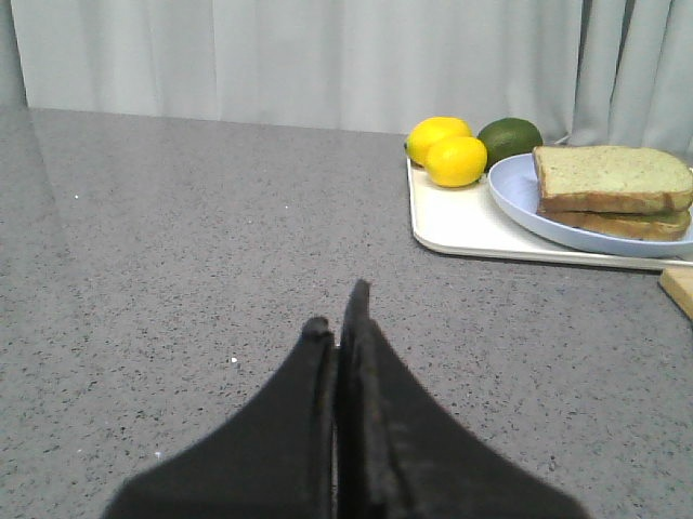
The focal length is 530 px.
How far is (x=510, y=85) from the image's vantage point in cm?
76.2

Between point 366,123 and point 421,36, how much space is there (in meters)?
0.144

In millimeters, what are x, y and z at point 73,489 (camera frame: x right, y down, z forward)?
(-137, 127, 266)

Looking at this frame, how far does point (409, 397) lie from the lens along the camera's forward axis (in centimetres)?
8.5

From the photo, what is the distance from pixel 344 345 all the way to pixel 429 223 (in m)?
0.433

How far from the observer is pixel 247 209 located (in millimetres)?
553

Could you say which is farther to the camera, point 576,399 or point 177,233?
point 177,233

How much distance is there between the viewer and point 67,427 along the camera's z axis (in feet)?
0.982

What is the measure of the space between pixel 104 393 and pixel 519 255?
0.347 meters

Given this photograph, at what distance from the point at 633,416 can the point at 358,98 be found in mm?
573

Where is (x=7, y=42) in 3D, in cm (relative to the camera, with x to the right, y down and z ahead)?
(-48.6, -27.6, 76.3)

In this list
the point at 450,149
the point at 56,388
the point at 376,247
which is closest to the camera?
the point at 56,388

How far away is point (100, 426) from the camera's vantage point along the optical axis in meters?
0.301

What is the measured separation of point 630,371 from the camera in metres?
0.362

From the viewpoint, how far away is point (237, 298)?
41.4 cm

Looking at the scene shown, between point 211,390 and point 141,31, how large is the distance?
599mm

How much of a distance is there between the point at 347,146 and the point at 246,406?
2.213ft

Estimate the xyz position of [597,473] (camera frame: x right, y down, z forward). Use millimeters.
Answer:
(135, 129, 290)

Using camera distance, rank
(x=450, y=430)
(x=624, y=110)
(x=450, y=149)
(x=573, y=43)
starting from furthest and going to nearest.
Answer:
(x=624, y=110)
(x=573, y=43)
(x=450, y=149)
(x=450, y=430)

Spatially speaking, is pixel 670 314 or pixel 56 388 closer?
pixel 56 388

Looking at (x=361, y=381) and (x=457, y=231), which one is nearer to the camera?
(x=361, y=381)

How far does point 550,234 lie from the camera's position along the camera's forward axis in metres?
0.490

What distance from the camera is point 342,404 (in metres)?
0.105
